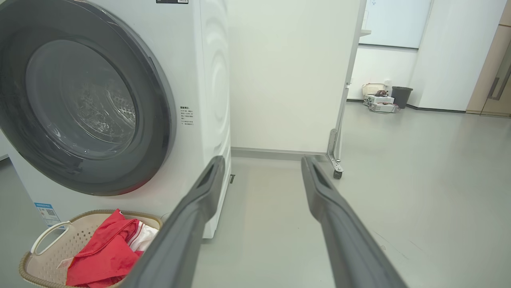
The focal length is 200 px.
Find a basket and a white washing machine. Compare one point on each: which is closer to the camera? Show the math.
Basket: at (371, 88), depth ~ 305.4 cm
White washing machine: at (114, 64), depth ~ 37.4 cm
Compare the depths: 37.4 < 305.4
Closer to the camera: white washing machine
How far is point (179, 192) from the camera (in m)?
0.558
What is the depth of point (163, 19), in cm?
38.2
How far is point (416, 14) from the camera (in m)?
2.824
